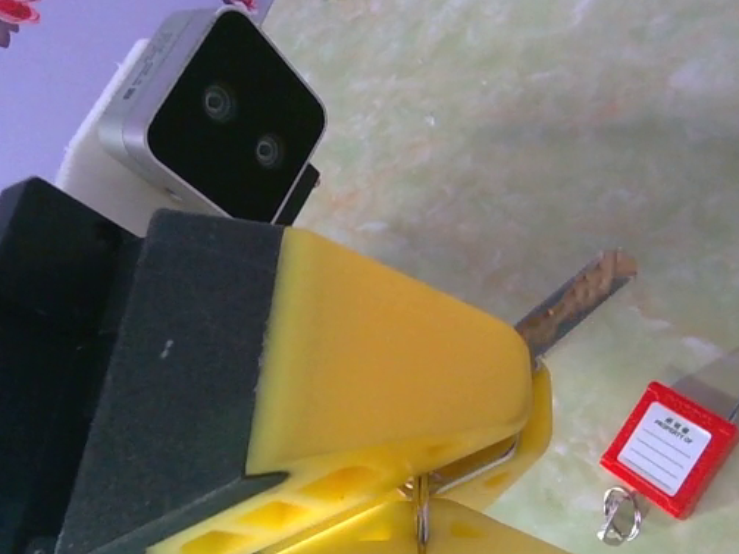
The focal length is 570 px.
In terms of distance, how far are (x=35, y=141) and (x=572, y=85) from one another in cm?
54.3

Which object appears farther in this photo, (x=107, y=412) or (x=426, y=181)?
(x=426, y=181)

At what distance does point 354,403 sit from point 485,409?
18 millimetres

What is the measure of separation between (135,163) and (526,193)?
257mm

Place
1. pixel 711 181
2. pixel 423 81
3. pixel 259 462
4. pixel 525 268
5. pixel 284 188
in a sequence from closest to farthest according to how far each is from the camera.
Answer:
pixel 259 462 < pixel 284 188 < pixel 711 181 < pixel 525 268 < pixel 423 81

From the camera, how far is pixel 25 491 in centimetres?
9.6

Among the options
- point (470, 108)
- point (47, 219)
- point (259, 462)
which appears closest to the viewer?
point (259, 462)

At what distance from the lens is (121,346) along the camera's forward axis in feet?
0.292

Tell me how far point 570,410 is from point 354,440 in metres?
0.240

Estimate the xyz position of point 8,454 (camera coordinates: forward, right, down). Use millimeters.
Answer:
(96, -59, 29)

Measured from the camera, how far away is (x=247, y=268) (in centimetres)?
8.2

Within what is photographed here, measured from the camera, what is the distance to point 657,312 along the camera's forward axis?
0.269m

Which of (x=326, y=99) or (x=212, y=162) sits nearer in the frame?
(x=212, y=162)

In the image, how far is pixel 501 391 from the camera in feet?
0.252

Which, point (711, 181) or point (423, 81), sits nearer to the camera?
point (711, 181)

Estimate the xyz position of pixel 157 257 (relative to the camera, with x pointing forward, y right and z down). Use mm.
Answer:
(94, -34, -3)

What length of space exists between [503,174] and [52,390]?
1.004ft

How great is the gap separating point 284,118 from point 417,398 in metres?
0.102

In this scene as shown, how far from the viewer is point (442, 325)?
79mm

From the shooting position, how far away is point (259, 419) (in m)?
0.069

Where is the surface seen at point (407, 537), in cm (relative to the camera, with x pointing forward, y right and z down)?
(7.6, 0.5, 3.5)

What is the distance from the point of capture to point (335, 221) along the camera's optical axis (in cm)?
44.9

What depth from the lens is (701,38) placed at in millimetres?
305
